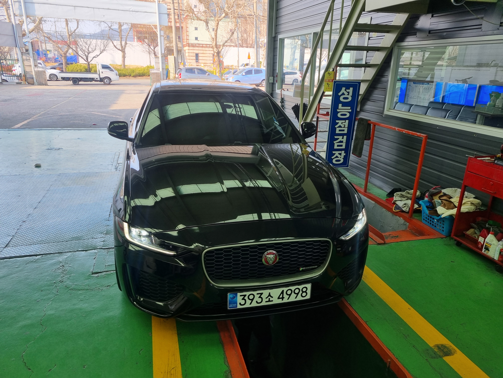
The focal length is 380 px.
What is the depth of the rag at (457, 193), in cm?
403.9
